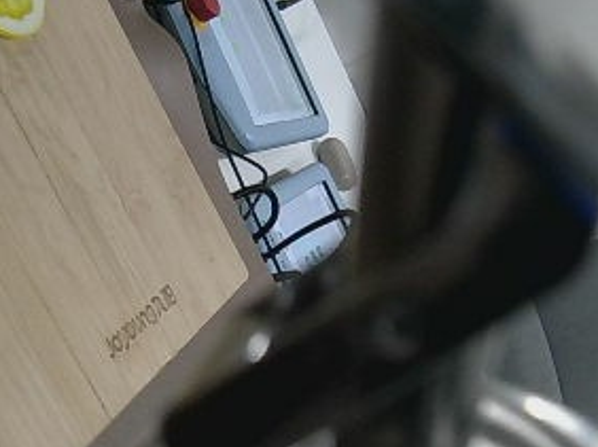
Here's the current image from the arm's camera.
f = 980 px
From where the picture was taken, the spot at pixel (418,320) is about 119 millimeters away.
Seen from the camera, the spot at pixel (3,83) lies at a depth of 412 millimeters.
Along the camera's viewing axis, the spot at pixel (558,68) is 111 millimeters out.
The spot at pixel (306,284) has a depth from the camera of 136 millimeters.
